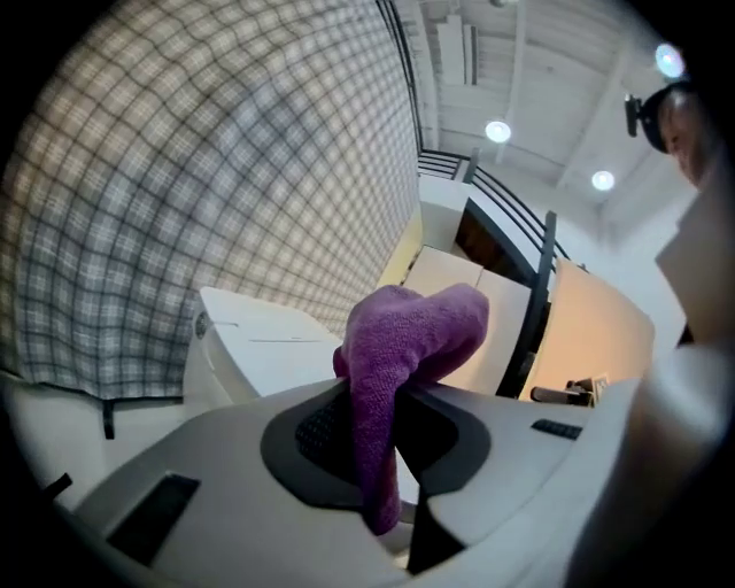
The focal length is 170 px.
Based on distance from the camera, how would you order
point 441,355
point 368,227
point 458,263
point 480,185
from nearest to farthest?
point 441,355 < point 368,227 < point 458,263 < point 480,185

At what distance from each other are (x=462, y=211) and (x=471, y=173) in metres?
0.895

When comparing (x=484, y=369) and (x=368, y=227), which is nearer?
(x=368, y=227)

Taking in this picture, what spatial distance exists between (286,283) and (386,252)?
0.941 m

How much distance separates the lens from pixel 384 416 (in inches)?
3.14

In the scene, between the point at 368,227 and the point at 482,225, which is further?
the point at 482,225

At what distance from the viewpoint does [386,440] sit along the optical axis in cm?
7.7

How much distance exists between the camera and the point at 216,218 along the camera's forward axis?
0.343 meters

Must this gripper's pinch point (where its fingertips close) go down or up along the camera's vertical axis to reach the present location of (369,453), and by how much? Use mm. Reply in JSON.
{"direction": "down", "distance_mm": 36}

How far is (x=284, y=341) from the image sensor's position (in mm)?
334

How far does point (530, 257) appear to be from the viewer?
2.041 meters

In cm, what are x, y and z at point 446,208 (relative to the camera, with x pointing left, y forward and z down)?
(-121.3, 248.5, -133.8)

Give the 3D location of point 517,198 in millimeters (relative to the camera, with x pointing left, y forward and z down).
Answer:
(-2546, 2242, -1628)

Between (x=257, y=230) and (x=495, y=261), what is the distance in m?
3.518

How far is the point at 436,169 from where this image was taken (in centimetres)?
289.4

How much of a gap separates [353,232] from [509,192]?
3.274 metres

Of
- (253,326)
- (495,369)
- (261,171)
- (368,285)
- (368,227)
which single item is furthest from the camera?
(495,369)

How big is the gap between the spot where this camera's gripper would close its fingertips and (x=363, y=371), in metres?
0.028

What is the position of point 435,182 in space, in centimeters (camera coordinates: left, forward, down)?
(-116.7, 267.6, -196.1)

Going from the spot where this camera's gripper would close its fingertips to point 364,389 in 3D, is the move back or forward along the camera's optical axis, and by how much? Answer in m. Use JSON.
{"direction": "back", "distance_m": 0.026}

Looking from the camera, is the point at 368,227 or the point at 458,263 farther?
the point at 458,263

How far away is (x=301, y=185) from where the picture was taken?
51.8 cm

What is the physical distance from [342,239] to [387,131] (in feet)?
2.146

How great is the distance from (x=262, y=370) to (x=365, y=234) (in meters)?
0.936

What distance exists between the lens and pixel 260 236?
0.474m

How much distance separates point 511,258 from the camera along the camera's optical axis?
221.4 cm

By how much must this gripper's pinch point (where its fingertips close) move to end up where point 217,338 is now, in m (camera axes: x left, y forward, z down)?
(0.238, 0.097, 0.017)
